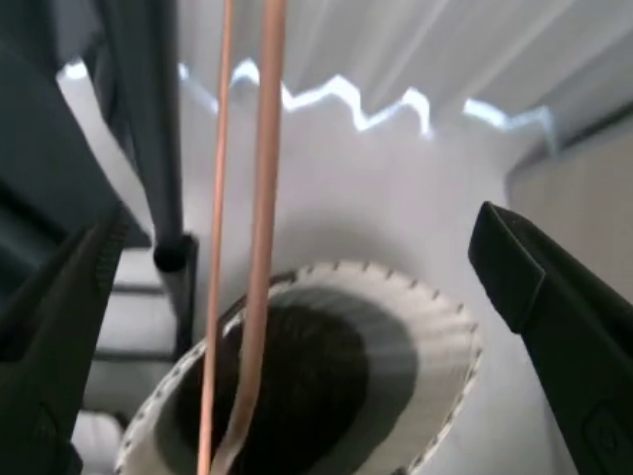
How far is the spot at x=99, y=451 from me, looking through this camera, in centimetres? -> Around 92.6cm
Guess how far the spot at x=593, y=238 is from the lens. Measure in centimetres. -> Around 108.2cm
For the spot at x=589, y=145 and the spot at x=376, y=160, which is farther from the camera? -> The spot at x=376, y=160
